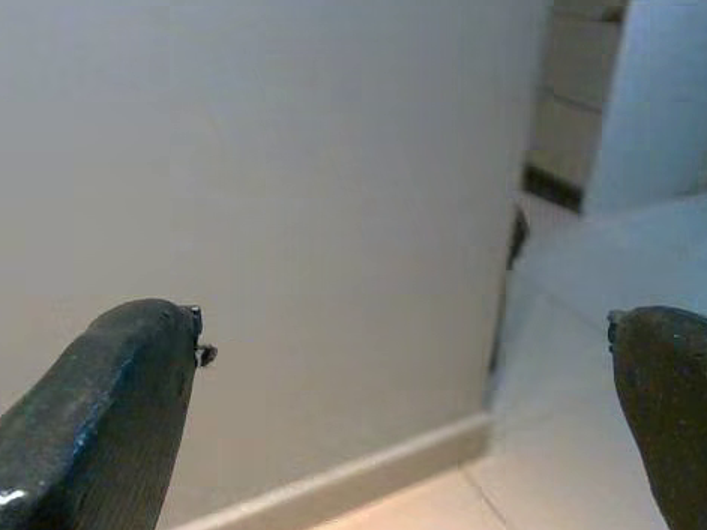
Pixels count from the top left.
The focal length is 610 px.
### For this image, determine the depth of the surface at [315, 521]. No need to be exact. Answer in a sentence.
I'd say 966 millimeters.

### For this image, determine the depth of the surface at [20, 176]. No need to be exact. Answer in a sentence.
I'd say 559 millimeters.

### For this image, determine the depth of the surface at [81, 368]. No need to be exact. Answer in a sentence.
I'd say 71 millimeters.

